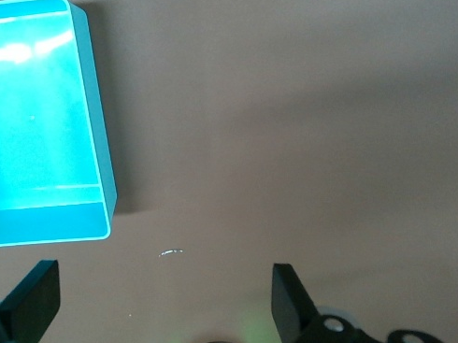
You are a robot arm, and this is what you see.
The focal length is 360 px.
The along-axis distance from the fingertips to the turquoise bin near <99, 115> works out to 371 millimeters.
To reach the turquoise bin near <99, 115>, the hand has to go left.
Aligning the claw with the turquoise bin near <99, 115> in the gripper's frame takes 120 millimeters to the left and 76 millimeters up.
